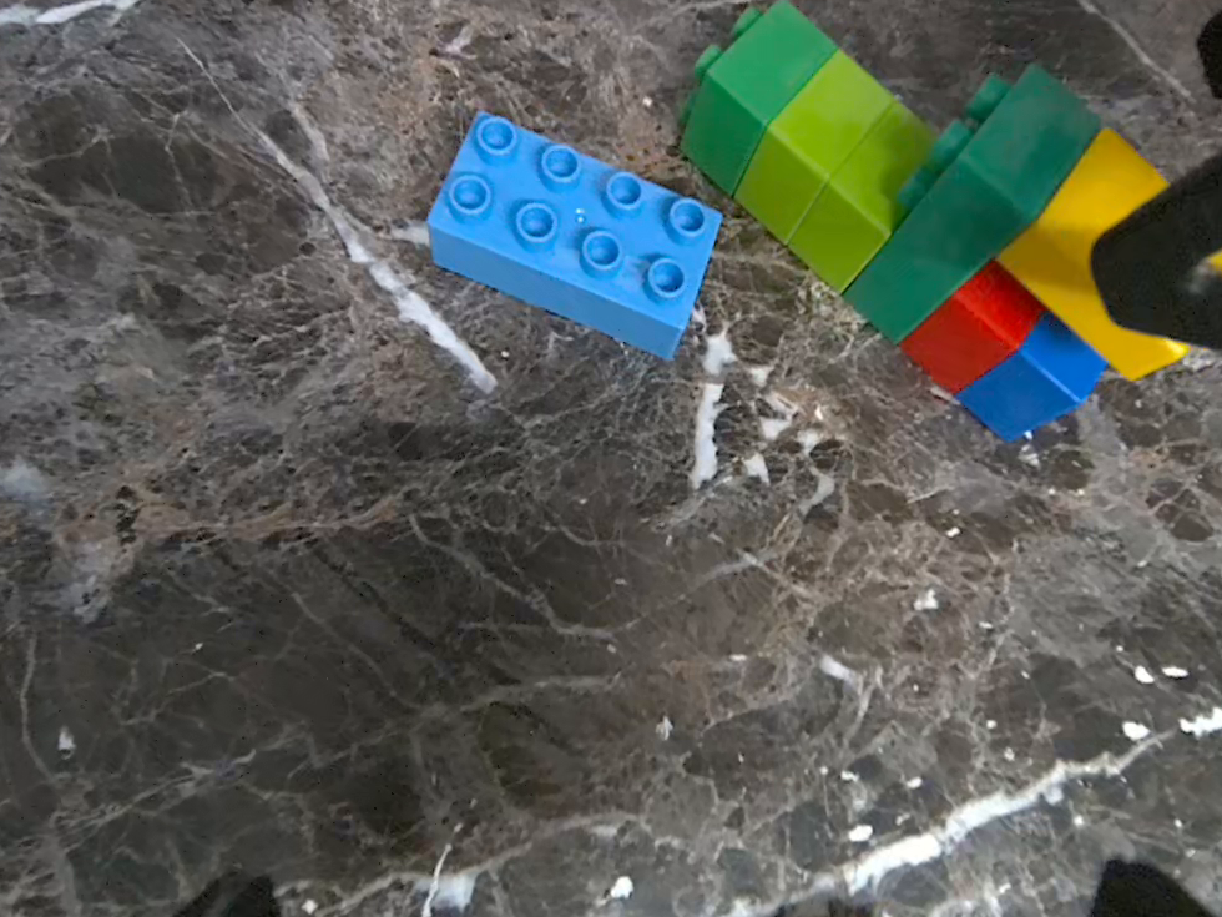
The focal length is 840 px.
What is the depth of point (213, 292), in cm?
19.6
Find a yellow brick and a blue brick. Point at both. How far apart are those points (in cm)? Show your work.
Yellow brick: at (1114, 177), depth ≈ 17.3 cm
Blue brick: at (549, 223), depth ≈ 19.4 cm
Difference across the image ≈ 12.0 cm
Depth difference = 19.4 − 17.3 = 2.1 cm
Total distance = √(difference across the image² + depth difference²) = √(12.0² + 2.1²) = 12.2 cm
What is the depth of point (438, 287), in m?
0.21
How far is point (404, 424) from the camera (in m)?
0.20
